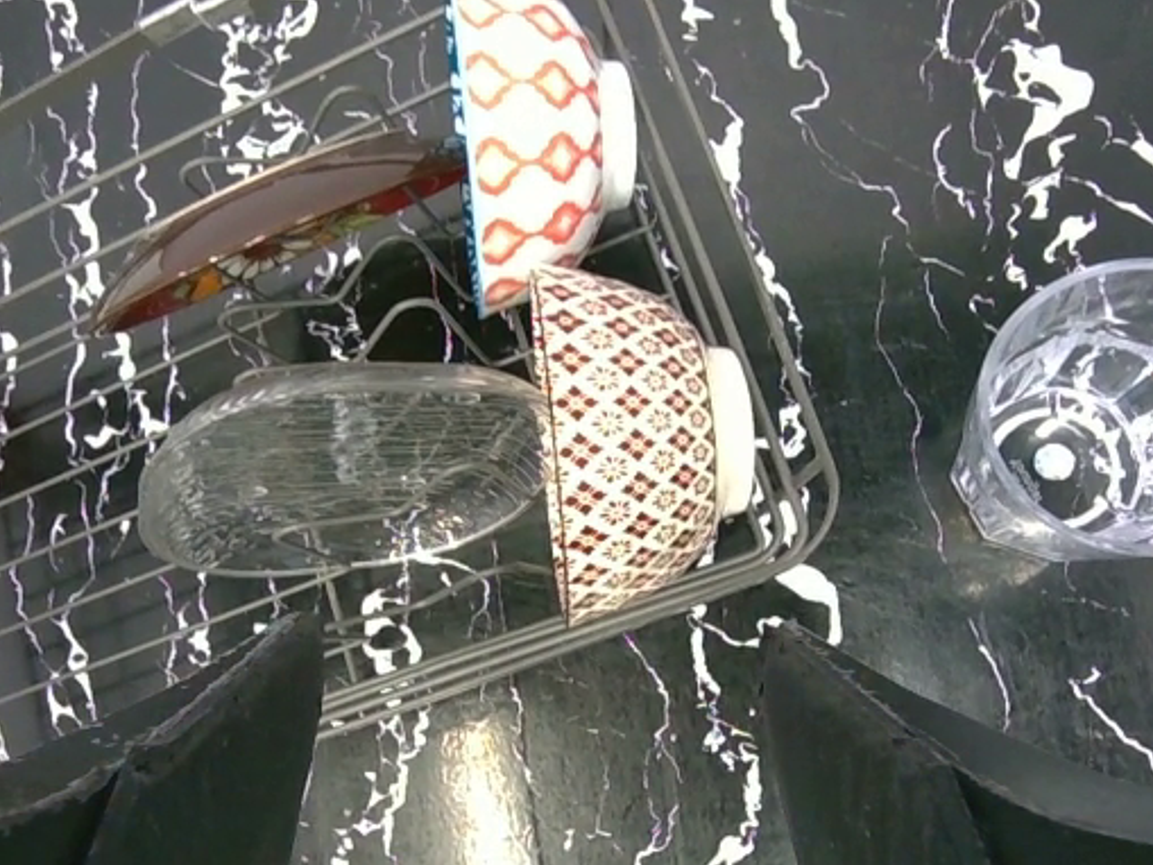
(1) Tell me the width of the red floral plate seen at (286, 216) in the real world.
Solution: Approximately 2.7 cm.
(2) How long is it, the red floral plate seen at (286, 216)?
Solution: Approximately 12.5 cm.
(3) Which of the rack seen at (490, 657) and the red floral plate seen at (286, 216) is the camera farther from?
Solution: The rack.
